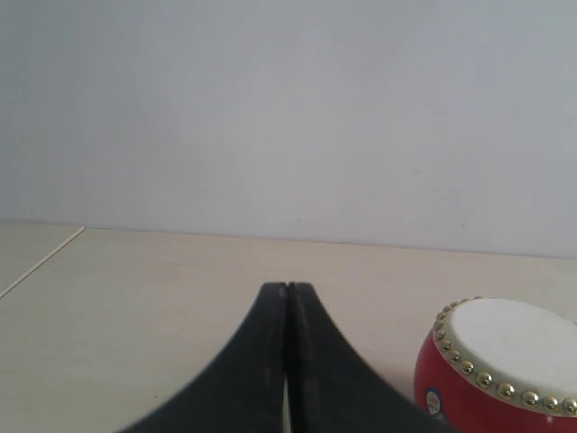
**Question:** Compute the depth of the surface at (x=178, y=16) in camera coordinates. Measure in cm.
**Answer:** 56 cm.

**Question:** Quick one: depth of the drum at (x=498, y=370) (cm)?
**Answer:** 30 cm.

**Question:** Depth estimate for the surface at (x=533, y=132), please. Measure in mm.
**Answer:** 588 mm.

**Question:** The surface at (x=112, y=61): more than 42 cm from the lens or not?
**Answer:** Yes.

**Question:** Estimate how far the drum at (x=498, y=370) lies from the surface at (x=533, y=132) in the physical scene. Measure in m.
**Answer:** 0.40 m.

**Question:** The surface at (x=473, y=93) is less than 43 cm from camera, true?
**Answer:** No.

